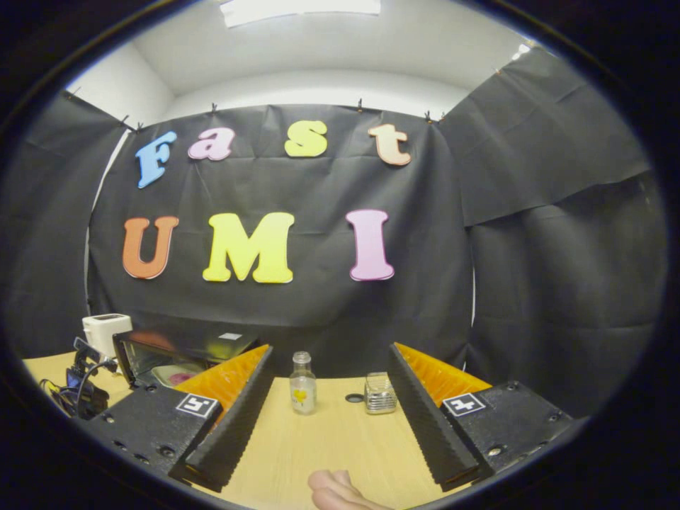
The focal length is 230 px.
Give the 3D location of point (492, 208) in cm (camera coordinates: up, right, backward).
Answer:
(21.8, 62.9, -76.7)

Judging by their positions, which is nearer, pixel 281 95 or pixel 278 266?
pixel 278 266

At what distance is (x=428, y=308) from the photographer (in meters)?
0.85

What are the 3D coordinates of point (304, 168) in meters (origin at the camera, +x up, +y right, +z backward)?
(0.419, -0.145, -0.897)

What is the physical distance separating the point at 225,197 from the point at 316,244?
0.44 meters

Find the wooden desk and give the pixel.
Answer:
(326, 438)

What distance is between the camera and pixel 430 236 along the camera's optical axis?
910 mm

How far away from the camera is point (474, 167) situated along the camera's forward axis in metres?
0.84

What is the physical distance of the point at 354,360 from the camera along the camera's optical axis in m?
0.78

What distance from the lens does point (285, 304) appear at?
78.4cm

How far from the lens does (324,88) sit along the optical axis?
3.477ft

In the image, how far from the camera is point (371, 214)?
88.8cm

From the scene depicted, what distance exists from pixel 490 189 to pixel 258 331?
112.4 cm

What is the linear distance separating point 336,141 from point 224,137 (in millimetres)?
546

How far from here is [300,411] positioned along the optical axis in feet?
1.30

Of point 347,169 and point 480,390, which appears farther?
point 347,169

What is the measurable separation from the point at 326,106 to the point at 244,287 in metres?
1.10

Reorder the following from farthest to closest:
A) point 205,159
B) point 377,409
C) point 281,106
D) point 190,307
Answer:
point 281,106 > point 205,159 > point 190,307 > point 377,409
